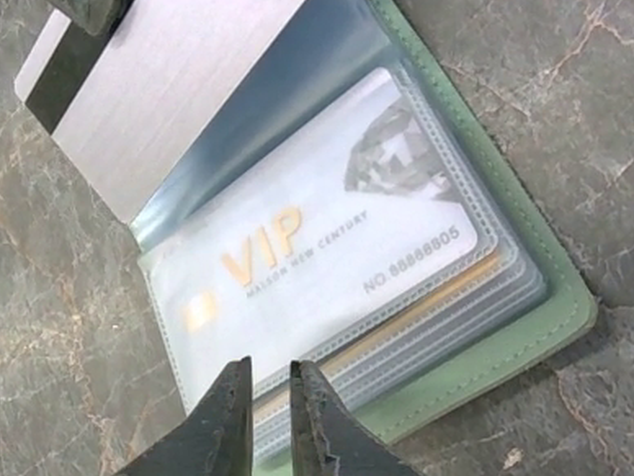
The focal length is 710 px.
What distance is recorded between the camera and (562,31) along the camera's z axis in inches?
6.72

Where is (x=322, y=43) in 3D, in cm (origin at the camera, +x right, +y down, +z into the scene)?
(0.1, -5.0, 18.9)

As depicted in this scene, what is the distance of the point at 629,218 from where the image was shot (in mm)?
159

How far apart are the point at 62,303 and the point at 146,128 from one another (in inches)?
3.56

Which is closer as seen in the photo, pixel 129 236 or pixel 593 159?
pixel 593 159

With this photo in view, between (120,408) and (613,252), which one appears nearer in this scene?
(613,252)

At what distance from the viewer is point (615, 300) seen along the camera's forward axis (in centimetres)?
15.9

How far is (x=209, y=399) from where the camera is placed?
11.6cm

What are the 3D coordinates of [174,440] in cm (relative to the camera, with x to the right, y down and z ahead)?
(-2.0, 2.8, 9.6)

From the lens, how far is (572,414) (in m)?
0.160

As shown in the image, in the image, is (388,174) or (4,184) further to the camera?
(4,184)

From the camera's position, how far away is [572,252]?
0.538ft

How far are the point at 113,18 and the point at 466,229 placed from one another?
101 millimetres

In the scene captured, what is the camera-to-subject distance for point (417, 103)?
6.66 inches

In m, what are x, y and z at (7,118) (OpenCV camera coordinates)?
(-0.117, -0.045, 0.263)

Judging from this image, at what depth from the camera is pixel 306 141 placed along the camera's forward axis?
0.183m

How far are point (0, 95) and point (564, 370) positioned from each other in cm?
22.2

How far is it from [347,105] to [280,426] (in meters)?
0.081

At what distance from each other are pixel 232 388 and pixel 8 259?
0.554 feet

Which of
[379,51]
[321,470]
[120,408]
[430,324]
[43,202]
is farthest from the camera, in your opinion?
[43,202]

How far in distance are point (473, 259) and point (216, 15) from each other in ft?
0.266

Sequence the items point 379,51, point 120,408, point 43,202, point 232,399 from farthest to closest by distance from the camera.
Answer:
point 43,202, point 120,408, point 379,51, point 232,399

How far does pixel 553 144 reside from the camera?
169 millimetres
